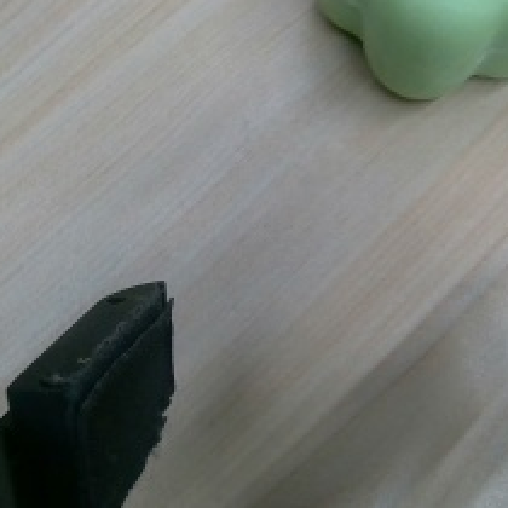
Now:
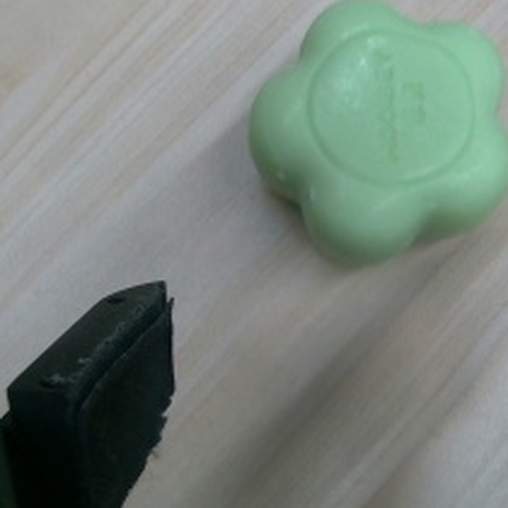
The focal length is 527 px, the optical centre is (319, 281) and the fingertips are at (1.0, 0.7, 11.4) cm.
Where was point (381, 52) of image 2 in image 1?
out of view
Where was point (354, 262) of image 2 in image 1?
[418, 87]
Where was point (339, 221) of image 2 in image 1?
[415, 5]
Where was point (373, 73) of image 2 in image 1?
out of view
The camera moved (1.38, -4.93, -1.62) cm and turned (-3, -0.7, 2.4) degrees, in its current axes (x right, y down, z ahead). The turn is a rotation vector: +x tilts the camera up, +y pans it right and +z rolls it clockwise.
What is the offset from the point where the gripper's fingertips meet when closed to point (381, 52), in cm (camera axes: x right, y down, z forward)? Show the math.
Same point in image 1: out of view, so can't triangulate
Depth ≈ 12.2 cm
Right of the camera = (x − centre x) × depth ÷ focal length = (381 − 319) × 12.2 ÷ 527 = 1.4 cm
Down from the camera = (y − centre y) × depth ÷ focal length = (52 − 281) × 12.2 ÷ 527 = -5.3 cm
Offset = (right, down, depth) − fingertips = (1.4, -5.3, 12.2) − (1.0, 0.7, 11.4) = (0.4, -6.0, 0.8) cm
Between the fingers? no
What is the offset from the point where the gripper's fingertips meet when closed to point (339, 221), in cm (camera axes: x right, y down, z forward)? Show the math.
Same point in image 1: (415, 5)
Lens distortion: small
Corrected for the turn = (415, 5) rotated by (3, 0.7, -2.4) degrees = (412, -36)
Disparity in y = -36 − 221 = -257 px
Pixels from centre = -36 − 281 = -317 px
Depth = (focal length × move down − pixels from centre × move ahead) ÷ disparity = (527 × (-4.93) − (-317) × (-1.62)) ÷ (-257) = (-2598.11 − 513.54) ÷ (-257) = -3111.65 ÷ (-257) = 12.1 cm
Right of the camera = (x − centre x) × depth ÷ focal length = (339 − 319) × 12.1 ÷ 527 = 0.5 cm
Down from the camera = (y − centre y) × depth ÷ focal length = (221 − 281) × 12.1 ÷ 527 = -1.4 cm
Offset = (right, down, depth) − fingertips = (0.5, -1.4, 12.1) − (1.0, 0.7, 11.4) = (-0.5, -2.1, 0.7) cm
Between the fingers? maybe
